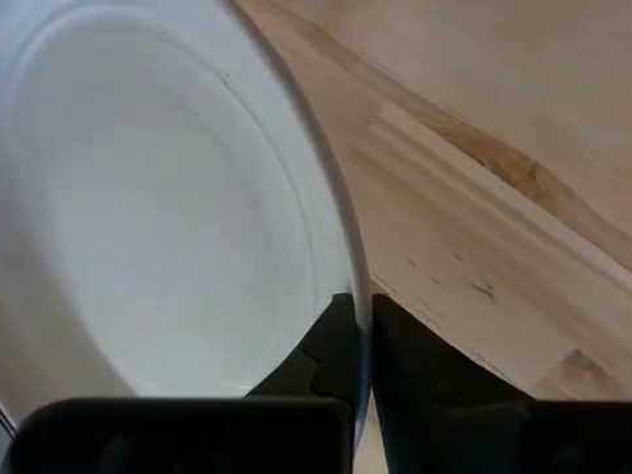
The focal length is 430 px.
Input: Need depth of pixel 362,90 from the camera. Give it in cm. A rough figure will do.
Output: Roughly 24cm from the viewpoint.
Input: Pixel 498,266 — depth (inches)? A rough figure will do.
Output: Close to 9in.
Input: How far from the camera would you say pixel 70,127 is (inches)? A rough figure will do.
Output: I'd estimate 6in.
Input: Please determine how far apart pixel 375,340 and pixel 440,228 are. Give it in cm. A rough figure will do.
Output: 15cm
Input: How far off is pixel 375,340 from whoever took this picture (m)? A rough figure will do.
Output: I'd say 0.09m.
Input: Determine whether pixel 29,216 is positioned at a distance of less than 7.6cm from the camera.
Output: no
